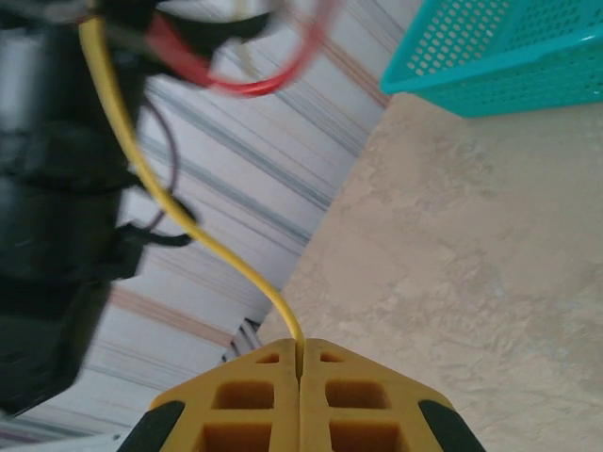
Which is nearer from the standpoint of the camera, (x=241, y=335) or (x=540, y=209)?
(x=540, y=209)

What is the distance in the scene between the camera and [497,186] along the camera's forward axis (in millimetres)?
359

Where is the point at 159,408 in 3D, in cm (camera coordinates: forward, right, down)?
(6.2, -2.4, 3.1)

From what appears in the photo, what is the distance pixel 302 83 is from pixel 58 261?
1.763ft

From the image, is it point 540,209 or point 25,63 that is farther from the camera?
point 540,209

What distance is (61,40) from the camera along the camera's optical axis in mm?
122

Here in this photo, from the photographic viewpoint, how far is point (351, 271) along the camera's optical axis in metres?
0.48

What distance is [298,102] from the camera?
2.058 ft

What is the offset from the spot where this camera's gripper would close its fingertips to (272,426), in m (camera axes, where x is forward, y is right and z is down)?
(-0.036, -0.005, -0.002)

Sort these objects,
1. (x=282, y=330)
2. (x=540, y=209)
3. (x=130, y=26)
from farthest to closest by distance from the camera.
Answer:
(x=282, y=330)
(x=540, y=209)
(x=130, y=26)

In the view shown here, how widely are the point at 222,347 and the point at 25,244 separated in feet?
1.78

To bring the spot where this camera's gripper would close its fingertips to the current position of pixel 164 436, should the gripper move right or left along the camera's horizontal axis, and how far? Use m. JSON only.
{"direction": "left", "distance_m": 0.021}

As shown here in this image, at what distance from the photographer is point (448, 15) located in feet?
1.44

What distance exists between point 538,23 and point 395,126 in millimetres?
210

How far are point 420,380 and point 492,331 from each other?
7.7 cm

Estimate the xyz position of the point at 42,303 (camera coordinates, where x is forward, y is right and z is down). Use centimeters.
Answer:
(16.9, -11.8, 3.7)

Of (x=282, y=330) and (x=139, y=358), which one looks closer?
(x=282, y=330)

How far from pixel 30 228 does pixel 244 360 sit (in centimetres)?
12.6

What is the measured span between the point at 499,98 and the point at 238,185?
395 mm

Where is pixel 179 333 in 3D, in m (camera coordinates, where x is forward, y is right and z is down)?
(0.621, -0.201, 0.185)

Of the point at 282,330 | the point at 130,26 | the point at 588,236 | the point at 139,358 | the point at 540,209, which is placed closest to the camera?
the point at 130,26

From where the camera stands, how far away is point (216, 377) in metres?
0.07

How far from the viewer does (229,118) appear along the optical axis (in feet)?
1.93

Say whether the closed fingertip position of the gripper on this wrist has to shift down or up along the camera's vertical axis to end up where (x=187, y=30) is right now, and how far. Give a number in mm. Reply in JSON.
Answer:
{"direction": "up", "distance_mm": 101}

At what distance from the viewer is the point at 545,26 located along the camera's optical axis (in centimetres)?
40.7

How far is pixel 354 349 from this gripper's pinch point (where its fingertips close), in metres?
0.34

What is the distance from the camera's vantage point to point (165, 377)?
624 mm
